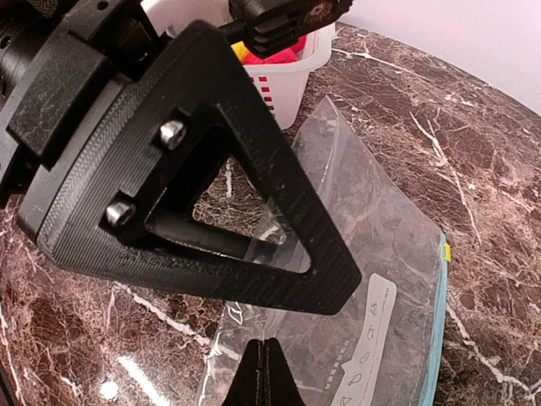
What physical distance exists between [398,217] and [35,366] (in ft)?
1.25

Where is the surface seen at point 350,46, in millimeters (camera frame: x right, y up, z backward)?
(134, 238, -383)

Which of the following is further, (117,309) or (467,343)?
(117,309)

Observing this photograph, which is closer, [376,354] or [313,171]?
[376,354]

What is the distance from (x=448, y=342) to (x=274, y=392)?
191 millimetres

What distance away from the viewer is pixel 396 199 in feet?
0.81

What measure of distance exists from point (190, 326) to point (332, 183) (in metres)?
0.17

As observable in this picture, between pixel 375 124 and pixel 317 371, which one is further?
pixel 375 124

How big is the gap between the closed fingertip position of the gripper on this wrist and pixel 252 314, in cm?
12.2

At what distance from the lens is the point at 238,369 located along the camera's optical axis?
0.07 meters

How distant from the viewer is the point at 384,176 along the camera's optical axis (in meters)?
0.26

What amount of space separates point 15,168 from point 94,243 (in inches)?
1.08

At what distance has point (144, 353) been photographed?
20.1 centimetres

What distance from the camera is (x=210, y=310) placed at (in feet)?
0.71

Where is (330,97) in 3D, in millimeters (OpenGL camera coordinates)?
(82, 126, -325)

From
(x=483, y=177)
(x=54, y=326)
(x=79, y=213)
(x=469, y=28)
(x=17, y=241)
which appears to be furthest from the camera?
(x=469, y=28)

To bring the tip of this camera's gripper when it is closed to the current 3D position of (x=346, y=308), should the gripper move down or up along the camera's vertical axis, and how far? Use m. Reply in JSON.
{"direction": "down", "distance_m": 0.027}

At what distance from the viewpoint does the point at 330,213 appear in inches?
9.69

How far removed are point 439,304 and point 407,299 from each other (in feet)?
0.09

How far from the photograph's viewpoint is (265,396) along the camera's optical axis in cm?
6.3

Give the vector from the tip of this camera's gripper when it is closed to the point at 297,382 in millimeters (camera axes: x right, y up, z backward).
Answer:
(24, -76, -85)

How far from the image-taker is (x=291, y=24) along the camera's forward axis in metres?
0.11

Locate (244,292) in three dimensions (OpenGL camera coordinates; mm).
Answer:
(-4, -22, -69)

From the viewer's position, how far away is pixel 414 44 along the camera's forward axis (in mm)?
400

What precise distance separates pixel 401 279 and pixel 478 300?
7.5cm

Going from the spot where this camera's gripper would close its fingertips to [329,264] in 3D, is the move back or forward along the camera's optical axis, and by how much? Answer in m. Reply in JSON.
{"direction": "back", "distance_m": 0.020}

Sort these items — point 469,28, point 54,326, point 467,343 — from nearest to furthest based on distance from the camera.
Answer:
point 467,343 → point 54,326 → point 469,28
